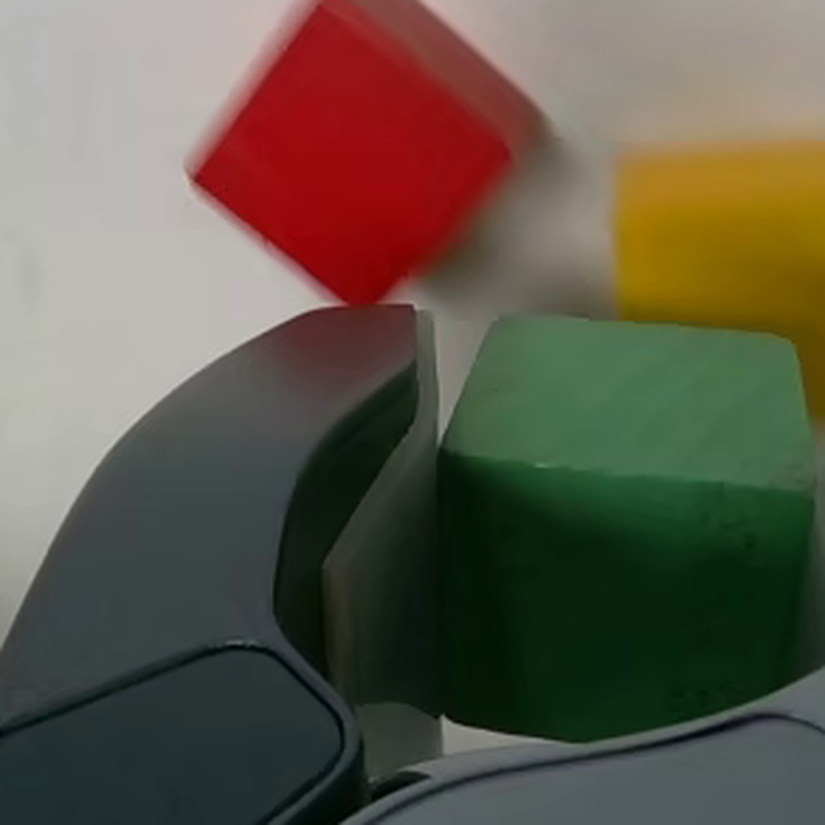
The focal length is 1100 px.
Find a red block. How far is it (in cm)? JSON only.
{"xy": [373, 130], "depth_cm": 16.4}
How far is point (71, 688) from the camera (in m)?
0.075
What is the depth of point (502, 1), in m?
0.188
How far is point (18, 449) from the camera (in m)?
0.260
